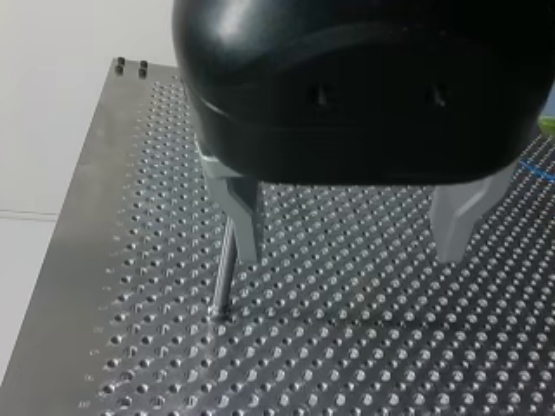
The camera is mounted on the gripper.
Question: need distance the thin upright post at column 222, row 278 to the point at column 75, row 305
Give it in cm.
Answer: 10.8

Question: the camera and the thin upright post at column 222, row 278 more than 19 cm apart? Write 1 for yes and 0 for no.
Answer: 1

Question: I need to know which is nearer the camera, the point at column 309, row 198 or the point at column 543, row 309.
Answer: point at column 543, row 309

